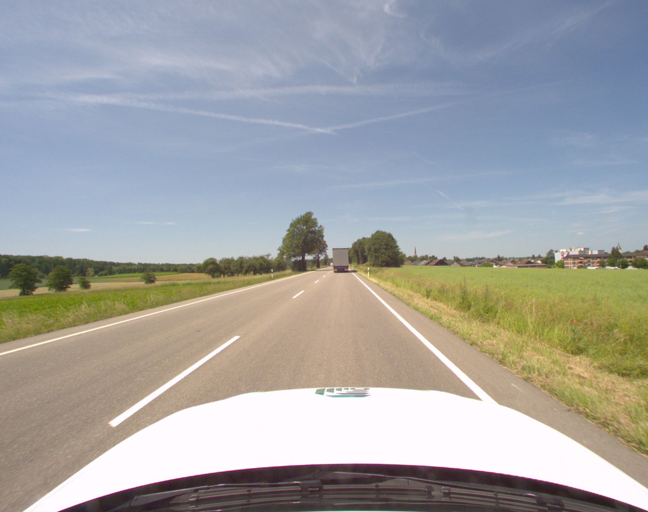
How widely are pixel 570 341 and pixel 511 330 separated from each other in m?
1.65

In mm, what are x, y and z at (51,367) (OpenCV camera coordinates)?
(-4215, 1700, 5333)

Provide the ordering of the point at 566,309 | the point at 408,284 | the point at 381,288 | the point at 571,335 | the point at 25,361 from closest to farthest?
1. the point at 25,361
2. the point at 571,335
3. the point at 566,309
4. the point at 381,288
5. the point at 408,284

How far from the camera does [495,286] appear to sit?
55.6ft

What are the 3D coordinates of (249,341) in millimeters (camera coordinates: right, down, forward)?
(-1454, 1669, 6620)

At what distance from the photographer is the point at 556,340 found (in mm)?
6604

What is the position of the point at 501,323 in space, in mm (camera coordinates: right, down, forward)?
(4803, 1791, 8758)

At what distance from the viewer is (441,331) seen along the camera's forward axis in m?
7.21

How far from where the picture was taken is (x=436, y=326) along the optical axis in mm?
7803

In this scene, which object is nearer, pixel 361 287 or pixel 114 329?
pixel 114 329

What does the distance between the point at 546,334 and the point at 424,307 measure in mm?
4255

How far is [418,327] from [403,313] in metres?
2.33

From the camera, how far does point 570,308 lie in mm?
8837

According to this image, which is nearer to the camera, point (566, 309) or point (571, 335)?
point (571, 335)

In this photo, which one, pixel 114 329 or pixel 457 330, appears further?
pixel 114 329

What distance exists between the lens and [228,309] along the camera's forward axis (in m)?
11.6

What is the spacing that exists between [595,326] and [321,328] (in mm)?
5704

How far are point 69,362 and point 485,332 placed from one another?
25.6 feet

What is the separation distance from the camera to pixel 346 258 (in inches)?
2096

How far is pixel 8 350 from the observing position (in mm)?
6326

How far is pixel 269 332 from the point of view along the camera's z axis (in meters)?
7.53

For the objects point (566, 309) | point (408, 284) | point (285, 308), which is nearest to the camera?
point (566, 309)

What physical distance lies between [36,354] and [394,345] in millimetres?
6348
